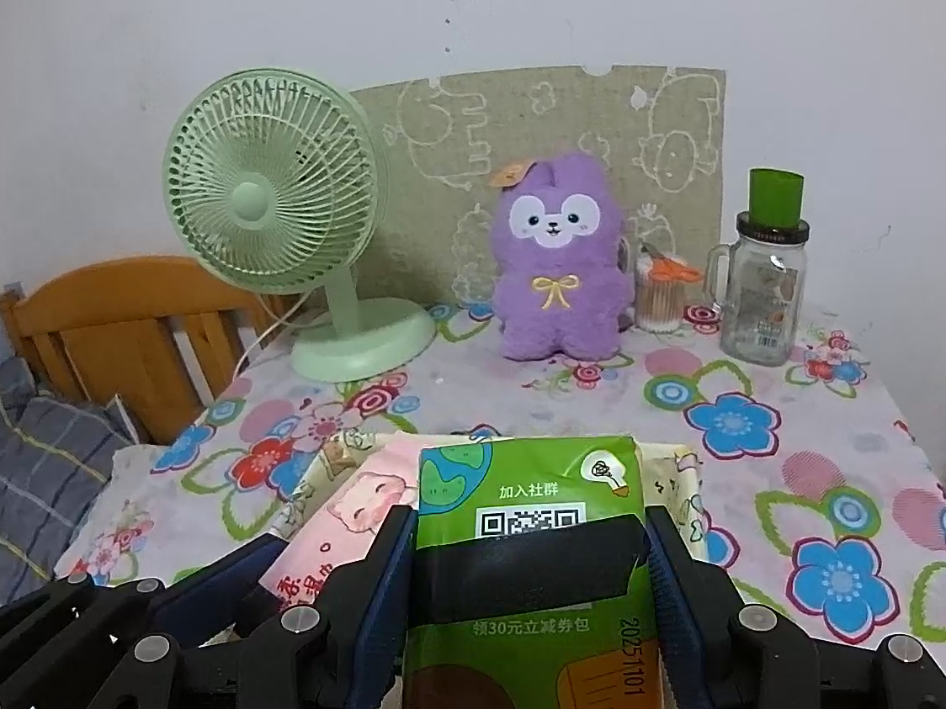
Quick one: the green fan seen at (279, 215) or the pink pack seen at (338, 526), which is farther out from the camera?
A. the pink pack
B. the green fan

B. the green fan

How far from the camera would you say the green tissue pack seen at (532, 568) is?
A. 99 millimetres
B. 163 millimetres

A. 99 millimetres

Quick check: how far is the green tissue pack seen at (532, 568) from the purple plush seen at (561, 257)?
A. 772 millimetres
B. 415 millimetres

B. 415 millimetres

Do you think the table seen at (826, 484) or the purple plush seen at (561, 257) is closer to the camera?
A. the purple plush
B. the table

B. the table

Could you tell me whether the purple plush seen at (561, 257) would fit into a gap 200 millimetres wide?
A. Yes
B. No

A. Yes

